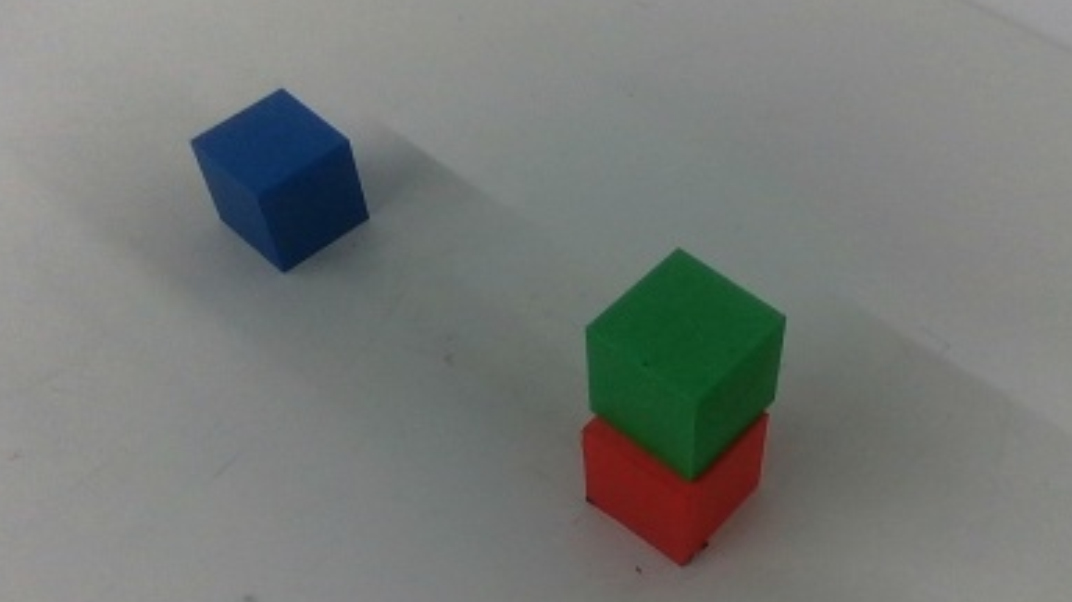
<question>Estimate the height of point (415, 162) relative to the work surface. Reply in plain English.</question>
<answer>Relative to the work surface, the height of point (415, 162) is 0.0 centimetres.</answer>
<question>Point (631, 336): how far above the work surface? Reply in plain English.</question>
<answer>Relative to the work surface, the height of point (631, 336) is 10.7 centimetres.</answer>
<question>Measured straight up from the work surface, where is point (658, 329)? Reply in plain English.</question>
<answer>Point (658, 329) is 10.7 centimetres above the work surface.</answer>
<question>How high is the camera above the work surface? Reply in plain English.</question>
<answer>The lens's height over the work surface is 42.4 centimetres.</answer>
